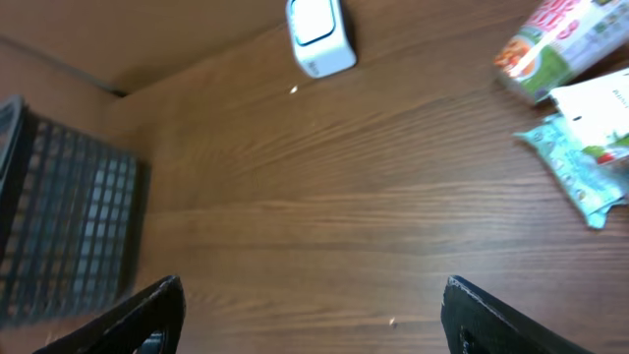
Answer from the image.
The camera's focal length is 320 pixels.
From the jaws, how far left or right is the cup noodle @ (x=552, y=44)? (in inches)
9.3 inches right, roughly.

How far past the fingertips, in the pointing direction, is the cup noodle @ (x=552, y=44)? (in inches)
Looks like 10.6 inches.

